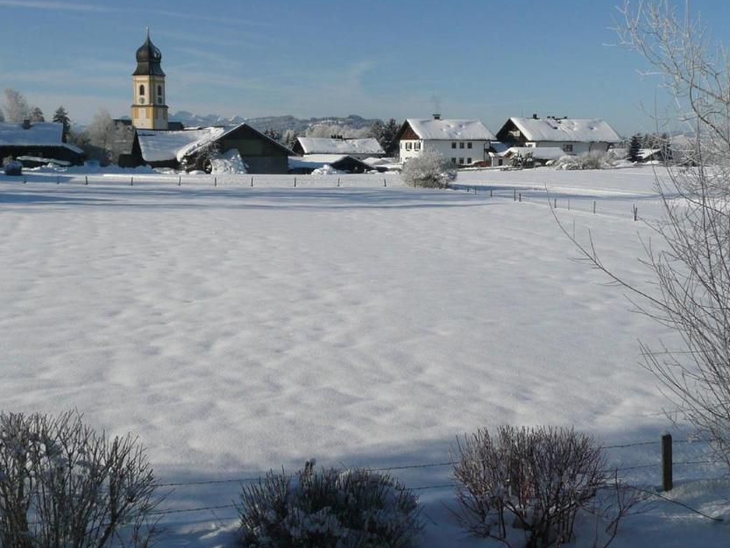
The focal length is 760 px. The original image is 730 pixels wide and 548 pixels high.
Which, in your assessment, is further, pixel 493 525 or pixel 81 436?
pixel 81 436

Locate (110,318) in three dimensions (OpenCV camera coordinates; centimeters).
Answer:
(-360, 63, 1081)

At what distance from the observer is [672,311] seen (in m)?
5.00

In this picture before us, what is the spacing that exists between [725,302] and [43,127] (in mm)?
73993

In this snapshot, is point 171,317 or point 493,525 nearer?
point 493,525

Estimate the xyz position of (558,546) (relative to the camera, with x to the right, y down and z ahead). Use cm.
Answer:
(113, 158, 449)

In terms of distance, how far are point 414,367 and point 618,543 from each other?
4.51 meters

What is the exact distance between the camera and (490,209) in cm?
3133

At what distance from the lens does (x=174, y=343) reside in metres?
9.68

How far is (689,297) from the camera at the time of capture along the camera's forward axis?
501 centimetres

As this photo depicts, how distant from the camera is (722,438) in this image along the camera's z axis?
16.5 feet

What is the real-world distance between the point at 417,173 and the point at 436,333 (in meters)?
33.4

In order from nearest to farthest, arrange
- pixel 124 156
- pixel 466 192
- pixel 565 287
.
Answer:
pixel 565 287 < pixel 466 192 < pixel 124 156

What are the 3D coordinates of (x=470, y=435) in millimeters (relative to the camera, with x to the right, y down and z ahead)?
(929, 1424, 6798)

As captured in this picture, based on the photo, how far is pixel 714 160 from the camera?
4.68 metres

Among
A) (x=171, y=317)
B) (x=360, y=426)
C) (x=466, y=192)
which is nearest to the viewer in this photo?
(x=360, y=426)

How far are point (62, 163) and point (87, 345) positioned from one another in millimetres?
60844

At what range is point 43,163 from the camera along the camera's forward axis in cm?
6325

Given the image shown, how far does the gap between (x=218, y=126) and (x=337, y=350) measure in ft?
181

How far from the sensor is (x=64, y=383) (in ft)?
25.8

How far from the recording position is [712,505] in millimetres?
5122

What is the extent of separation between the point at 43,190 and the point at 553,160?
56194mm
